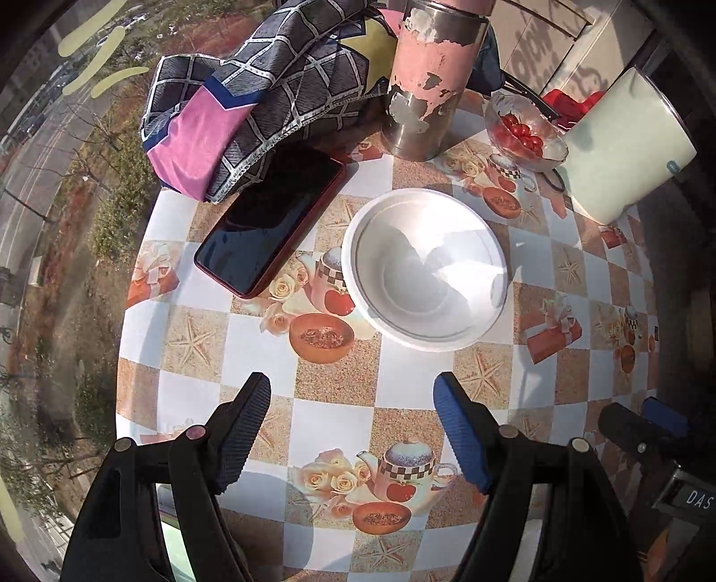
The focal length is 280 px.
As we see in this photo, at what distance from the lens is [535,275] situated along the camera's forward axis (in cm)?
24.6

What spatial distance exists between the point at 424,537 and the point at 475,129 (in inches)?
18.79

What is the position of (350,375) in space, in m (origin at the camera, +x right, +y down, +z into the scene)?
(-0.001, 0.056, 0.218)

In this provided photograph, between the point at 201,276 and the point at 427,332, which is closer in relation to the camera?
the point at 427,332

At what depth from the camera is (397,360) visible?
222 millimetres

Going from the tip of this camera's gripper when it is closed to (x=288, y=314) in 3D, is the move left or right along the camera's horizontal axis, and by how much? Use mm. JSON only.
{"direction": "left", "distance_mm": 52}

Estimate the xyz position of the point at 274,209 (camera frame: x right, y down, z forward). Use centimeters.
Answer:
(-6.9, -8.7, 23.3)

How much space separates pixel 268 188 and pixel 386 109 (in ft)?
0.463

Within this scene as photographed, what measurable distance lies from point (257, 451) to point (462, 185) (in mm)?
328

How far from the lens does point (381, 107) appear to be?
0.255 metres

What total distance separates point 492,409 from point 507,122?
355 millimetres

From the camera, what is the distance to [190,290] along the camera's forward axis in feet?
0.733

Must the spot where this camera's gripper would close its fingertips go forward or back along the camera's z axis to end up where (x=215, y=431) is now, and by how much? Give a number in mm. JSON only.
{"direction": "back", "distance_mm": 56}

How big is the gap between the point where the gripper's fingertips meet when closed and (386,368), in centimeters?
9.6

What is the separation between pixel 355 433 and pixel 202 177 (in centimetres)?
24.3

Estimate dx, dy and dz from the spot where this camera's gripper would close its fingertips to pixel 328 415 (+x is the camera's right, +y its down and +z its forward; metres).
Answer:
(-0.019, 0.054, 0.079)

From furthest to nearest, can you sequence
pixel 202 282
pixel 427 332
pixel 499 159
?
pixel 499 159
pixel 202 282
pixel 427 332

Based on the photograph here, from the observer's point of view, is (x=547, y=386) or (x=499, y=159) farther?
(x=499, y=159)

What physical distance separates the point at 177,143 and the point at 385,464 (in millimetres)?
316

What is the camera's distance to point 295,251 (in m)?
0.237

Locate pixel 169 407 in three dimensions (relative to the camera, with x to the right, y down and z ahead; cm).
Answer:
(-16.7, 9.4, 20.0)

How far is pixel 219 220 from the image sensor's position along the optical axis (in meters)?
0.239

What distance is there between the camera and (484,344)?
22.9cm

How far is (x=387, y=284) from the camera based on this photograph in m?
0.234

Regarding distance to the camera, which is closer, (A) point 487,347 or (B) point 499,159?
(A) point 487,347

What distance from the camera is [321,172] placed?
24.3cm

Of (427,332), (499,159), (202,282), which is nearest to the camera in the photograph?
(427,332)
